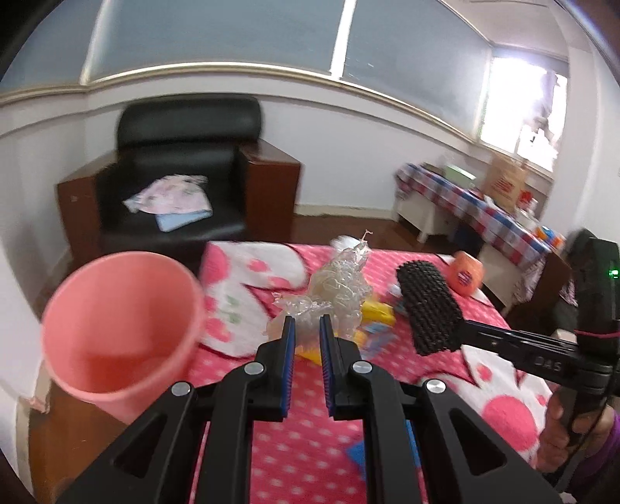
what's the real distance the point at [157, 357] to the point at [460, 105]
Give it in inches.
101
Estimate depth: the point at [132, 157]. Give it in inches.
32
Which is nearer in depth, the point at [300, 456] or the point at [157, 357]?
point at [300, 456]
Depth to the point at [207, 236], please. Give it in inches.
28
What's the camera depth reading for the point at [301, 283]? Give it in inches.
14
